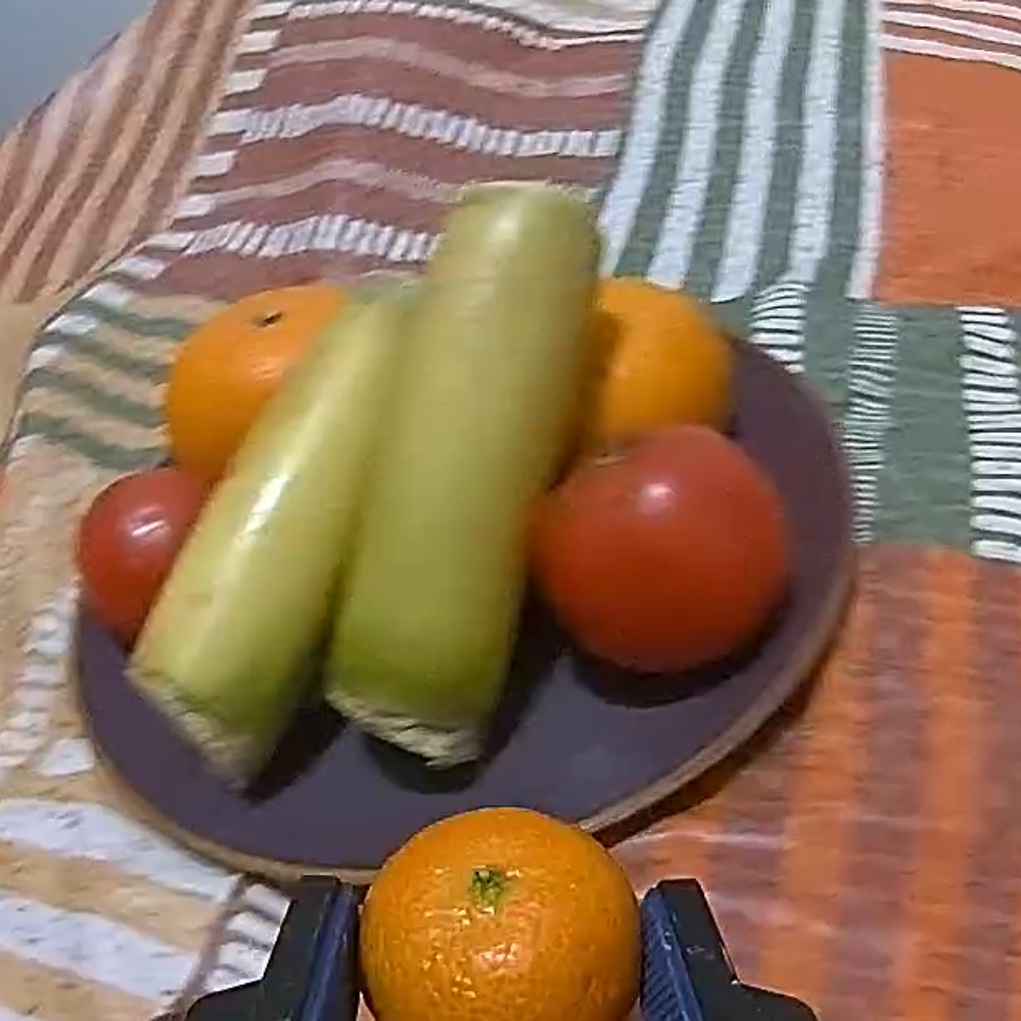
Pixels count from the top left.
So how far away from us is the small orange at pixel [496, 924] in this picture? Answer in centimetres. 11.1 cm.
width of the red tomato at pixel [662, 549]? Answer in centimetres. 4.8 cm.
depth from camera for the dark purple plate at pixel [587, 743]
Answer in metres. 0.199 m.
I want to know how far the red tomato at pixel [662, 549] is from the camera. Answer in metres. 0.184 m.
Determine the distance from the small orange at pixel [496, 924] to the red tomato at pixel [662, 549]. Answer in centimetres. 9.3 cm.
